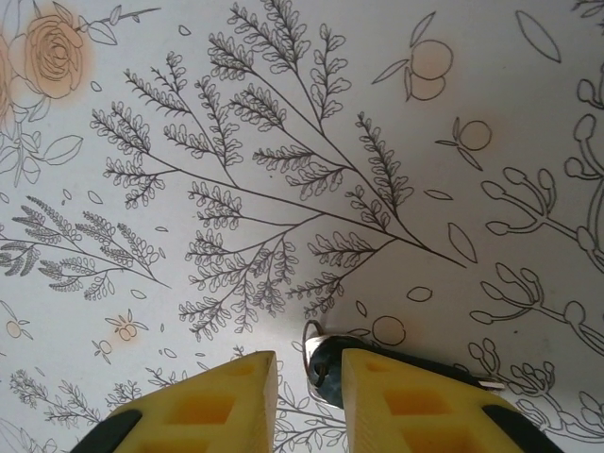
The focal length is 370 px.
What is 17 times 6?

102

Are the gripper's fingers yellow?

Yes, the gripper's fingers are mostly yellow.

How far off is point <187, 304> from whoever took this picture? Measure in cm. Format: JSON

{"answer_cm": 12.3}

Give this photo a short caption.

Gripper reaching over a botanical print

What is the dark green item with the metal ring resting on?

It is resting on a white surface printed with plants and flowers.

